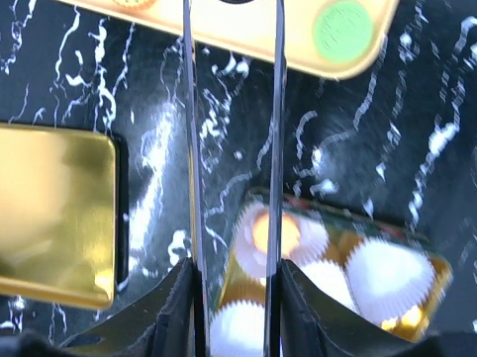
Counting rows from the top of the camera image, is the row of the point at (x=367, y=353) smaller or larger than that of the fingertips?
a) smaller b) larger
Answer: b
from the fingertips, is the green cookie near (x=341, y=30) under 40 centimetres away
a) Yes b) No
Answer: a
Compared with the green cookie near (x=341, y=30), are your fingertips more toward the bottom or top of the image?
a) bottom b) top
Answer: a
